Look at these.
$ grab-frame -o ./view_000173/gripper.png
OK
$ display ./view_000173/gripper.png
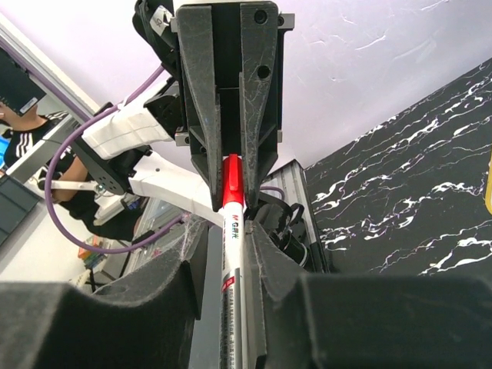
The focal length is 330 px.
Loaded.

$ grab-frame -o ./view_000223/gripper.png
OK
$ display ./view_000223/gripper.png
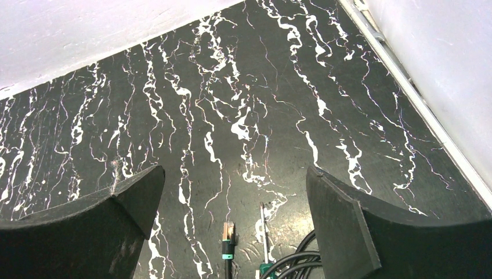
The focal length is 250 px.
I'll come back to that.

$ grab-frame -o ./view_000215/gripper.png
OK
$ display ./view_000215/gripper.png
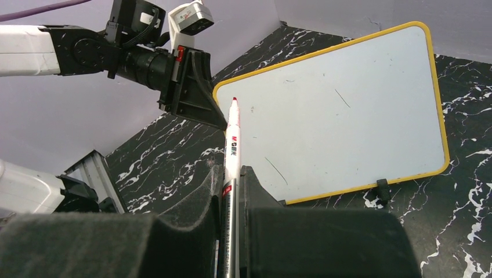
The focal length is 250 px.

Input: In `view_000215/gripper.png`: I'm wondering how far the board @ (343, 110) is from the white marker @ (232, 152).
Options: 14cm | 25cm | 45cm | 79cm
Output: 25cm
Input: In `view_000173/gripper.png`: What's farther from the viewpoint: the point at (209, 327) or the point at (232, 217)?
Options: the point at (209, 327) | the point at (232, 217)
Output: the point at (209, 327)
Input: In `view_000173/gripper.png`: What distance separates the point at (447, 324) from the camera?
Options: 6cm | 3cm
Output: 3cm
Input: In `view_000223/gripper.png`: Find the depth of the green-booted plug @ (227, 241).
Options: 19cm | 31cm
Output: 31cm
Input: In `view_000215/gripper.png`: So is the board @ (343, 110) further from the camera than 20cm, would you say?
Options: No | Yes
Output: Yes
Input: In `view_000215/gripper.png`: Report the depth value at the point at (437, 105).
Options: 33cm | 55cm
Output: 33cm
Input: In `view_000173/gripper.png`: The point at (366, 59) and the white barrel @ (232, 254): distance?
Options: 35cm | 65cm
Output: 65cm
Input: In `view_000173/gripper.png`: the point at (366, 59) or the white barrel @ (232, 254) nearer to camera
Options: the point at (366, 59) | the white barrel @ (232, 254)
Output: the white barrel @ (232, 254)
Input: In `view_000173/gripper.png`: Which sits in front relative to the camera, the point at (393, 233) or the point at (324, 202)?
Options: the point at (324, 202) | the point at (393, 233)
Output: the point at (393, 233)
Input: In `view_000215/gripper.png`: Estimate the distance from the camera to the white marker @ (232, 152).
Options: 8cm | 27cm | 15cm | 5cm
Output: 15cm
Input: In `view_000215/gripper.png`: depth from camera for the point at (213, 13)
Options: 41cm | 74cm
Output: 74cm
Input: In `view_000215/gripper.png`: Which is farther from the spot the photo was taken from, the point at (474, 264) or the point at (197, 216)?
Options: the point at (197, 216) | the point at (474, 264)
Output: the point at (474, 264)
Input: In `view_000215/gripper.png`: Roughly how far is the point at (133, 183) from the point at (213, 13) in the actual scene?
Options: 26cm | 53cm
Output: 53cm
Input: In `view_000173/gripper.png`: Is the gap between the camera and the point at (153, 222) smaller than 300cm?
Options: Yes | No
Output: Yes
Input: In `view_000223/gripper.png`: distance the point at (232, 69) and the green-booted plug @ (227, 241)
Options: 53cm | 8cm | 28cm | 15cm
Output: 28cm
